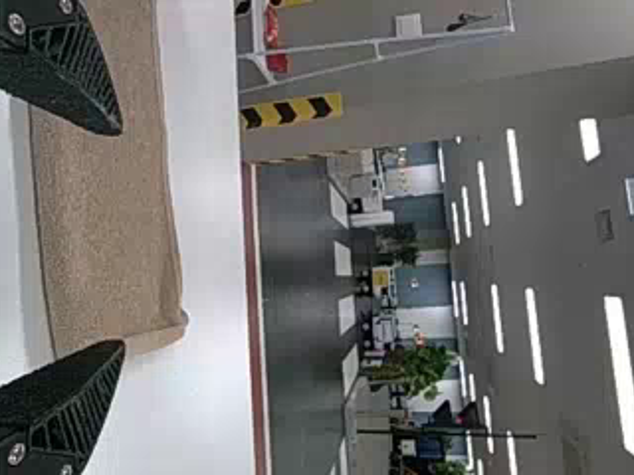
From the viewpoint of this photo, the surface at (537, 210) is 216 in away.
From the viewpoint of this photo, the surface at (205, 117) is 21 in away.
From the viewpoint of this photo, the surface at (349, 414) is 250 in away.
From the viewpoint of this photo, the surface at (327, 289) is 234 in away.
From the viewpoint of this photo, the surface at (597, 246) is 154 in away.
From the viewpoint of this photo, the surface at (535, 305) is 231 in away.
